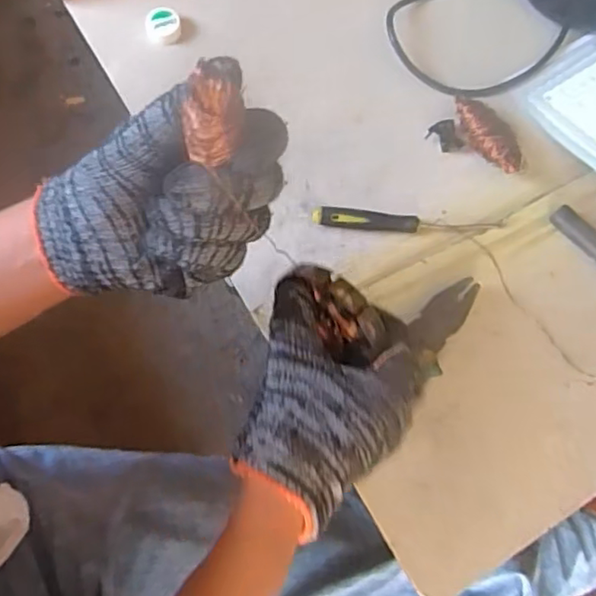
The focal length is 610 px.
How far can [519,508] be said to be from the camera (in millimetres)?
466

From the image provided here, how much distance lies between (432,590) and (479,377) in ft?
0.522

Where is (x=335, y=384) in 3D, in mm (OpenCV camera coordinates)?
(20, 48, 344)

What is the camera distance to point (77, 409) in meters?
0.906

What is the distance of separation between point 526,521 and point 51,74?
99.6 cm

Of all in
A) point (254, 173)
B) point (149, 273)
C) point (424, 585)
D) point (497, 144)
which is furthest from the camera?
point (497, 144)

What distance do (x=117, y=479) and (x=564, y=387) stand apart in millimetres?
357

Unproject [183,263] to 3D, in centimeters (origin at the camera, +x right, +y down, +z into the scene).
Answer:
(-5.4, -1.6, 28.1)

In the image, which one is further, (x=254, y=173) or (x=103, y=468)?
(x=103, y=468)

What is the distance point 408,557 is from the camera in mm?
452

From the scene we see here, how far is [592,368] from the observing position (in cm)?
49.4

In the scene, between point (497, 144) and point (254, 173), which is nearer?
point (254, 173)

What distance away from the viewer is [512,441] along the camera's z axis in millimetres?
482

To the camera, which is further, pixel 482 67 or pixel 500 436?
pixel 482 67

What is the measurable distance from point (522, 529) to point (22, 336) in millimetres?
797

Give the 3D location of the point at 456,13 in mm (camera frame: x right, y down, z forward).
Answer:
(149, -270, 576)

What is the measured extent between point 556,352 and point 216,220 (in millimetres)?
346

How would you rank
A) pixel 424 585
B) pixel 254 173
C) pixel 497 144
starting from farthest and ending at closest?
pixel 497 144
pixel 424 585
pixel 254 173

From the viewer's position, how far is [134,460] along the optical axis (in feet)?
1.649

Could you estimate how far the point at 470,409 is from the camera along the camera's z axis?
1.594 ft

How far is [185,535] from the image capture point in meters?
0.476

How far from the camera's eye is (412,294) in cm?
50.3

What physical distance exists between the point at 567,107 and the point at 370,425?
376mm
